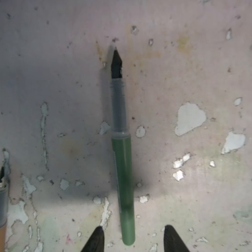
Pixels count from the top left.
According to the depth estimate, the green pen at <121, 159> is ten centimetres from the camera.
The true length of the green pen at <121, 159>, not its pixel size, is thirteen centimetres.
